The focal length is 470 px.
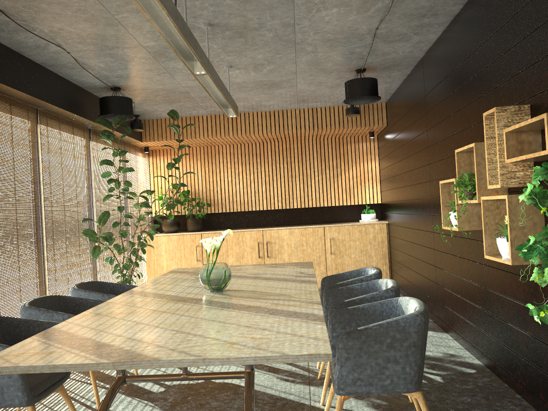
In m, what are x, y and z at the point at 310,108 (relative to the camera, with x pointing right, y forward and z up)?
(0.69, 8.88, 1.81)

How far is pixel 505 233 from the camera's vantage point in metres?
3.57

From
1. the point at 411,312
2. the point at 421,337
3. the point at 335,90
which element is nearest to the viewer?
the point at 421,337

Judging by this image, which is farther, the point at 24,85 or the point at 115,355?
the point at 24,85

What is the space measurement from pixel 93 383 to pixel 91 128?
4.52 m

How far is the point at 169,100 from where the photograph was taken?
7712 mm

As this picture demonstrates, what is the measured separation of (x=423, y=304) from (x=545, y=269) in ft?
3.65

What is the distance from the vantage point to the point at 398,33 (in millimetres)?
5265

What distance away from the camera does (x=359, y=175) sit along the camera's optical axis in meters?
9.94

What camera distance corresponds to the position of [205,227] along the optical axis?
10328 mm

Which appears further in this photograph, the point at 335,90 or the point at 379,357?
the point at 335,90

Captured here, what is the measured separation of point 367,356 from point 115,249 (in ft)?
17.5

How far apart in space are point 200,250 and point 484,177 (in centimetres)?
659

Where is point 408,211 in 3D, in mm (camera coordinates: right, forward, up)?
(2118, 7499, -89)

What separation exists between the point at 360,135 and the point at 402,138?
7.45 ft

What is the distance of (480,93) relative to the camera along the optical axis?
4292 mm

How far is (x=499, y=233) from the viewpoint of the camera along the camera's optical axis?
3.77 metres

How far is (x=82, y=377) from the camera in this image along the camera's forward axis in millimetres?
4954

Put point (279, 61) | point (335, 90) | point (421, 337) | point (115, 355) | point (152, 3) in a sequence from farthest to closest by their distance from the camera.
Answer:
point (335, 90)
point (279, 61)
point (421, 337)
point (152, 3)
point (115, 355)

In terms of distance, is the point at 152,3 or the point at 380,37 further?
the point at 380,37

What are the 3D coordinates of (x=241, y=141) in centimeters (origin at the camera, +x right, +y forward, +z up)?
(-66, 970, 131)

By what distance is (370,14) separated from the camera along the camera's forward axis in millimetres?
4687

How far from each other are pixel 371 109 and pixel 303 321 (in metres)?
6.61
